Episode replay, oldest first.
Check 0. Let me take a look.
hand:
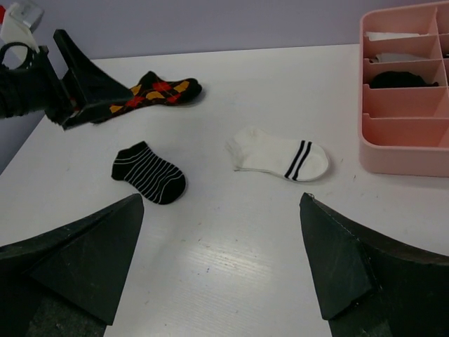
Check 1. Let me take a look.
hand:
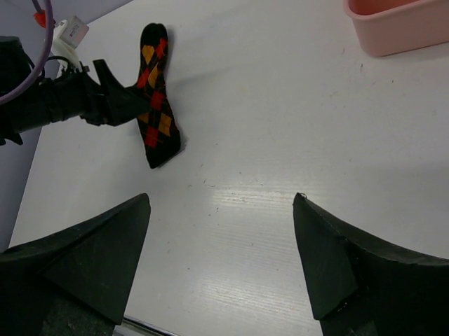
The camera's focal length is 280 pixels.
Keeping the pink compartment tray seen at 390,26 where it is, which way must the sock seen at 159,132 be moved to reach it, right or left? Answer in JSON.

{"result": "right"}

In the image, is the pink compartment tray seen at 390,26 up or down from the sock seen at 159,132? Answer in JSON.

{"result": "up"}

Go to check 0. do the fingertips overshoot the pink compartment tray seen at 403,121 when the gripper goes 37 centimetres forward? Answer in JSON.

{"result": true}

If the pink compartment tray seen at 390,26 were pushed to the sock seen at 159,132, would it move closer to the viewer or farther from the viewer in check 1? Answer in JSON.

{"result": "farther"}

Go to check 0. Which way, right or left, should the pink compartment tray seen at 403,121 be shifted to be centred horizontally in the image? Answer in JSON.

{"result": "left"}

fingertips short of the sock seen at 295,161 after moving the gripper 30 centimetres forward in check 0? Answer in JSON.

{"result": false}

